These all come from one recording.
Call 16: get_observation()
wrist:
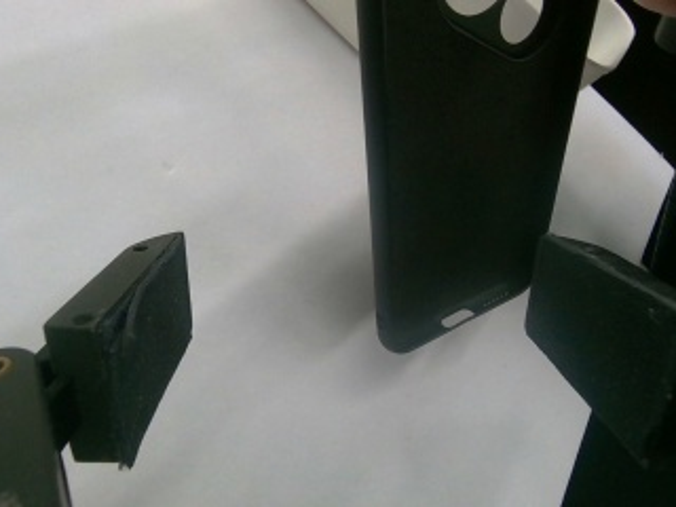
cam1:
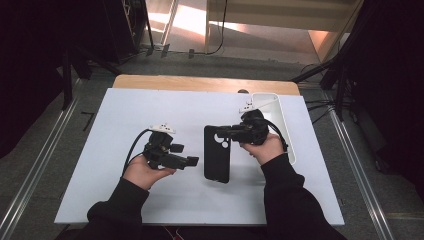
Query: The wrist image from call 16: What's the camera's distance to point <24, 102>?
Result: around 0.191 m
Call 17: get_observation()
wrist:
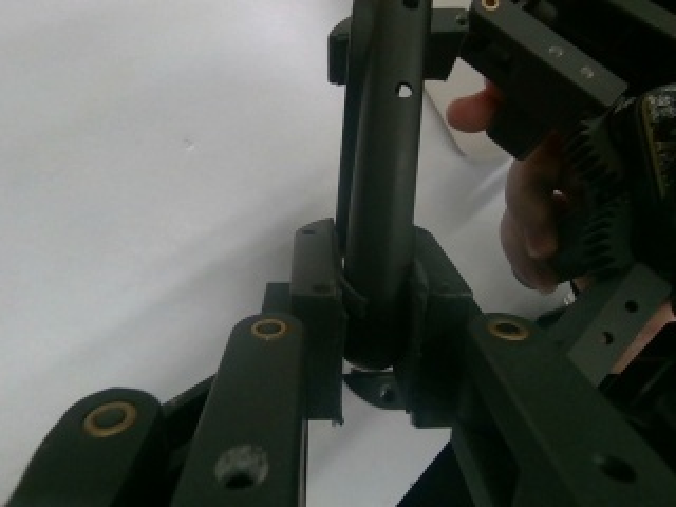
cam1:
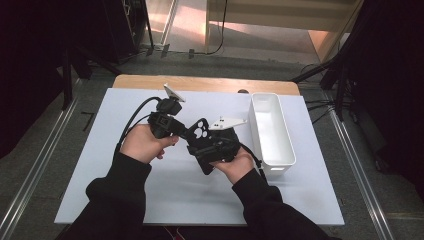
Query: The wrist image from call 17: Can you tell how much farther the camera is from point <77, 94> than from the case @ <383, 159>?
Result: around 0.120 m
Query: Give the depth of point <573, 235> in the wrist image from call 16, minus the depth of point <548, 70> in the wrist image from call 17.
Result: 0.196 m
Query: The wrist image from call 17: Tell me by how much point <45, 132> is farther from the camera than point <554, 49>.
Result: around 0.071 m
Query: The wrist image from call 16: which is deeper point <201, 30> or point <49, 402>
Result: point <201, 30>
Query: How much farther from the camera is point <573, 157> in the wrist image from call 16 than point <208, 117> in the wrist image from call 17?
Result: 0.131 m
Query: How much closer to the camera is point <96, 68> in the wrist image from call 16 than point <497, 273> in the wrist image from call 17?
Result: 0.133 m
